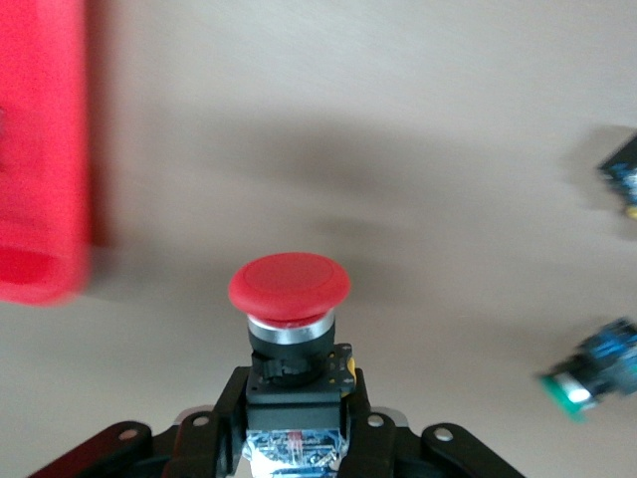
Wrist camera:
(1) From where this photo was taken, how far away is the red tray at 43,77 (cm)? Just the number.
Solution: 22.4
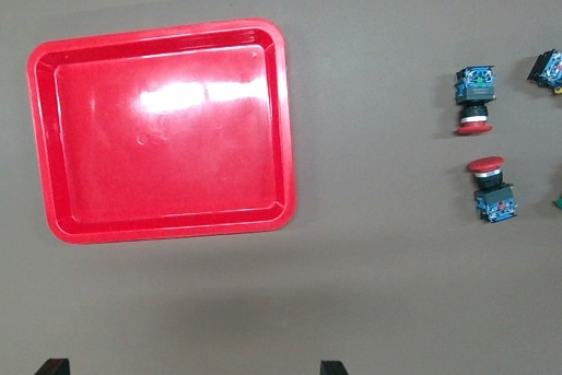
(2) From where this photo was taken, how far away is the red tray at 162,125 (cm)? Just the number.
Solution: 56.8
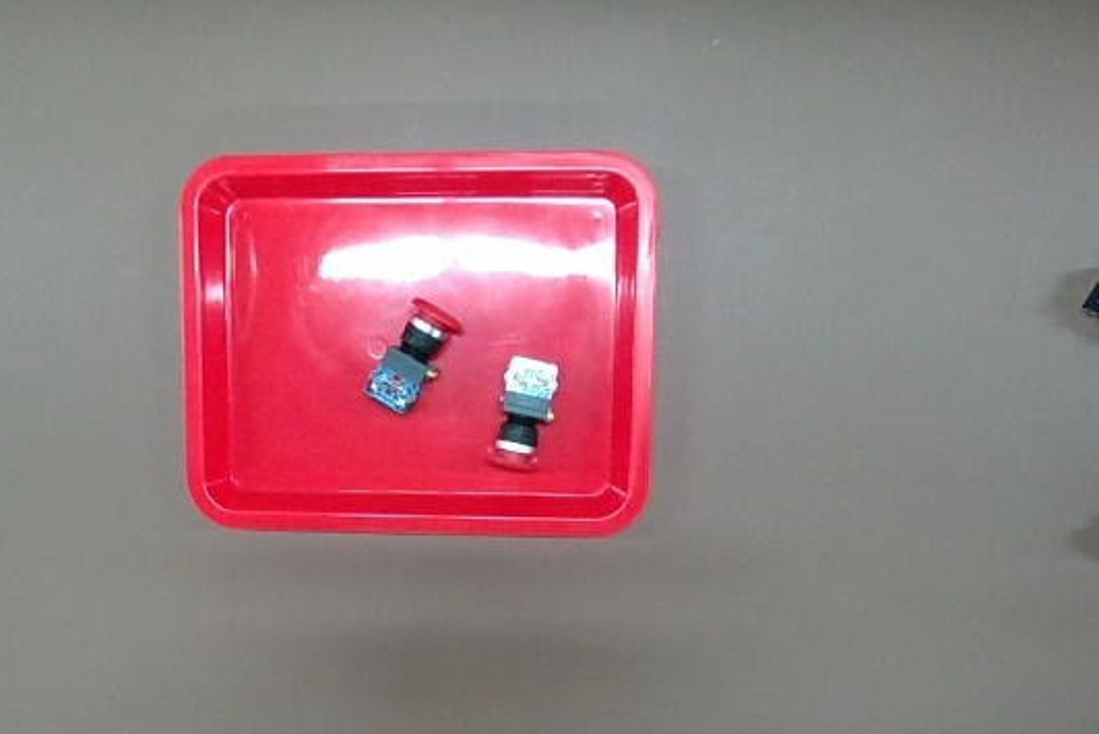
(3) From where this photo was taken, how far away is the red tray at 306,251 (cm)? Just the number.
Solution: 58.8
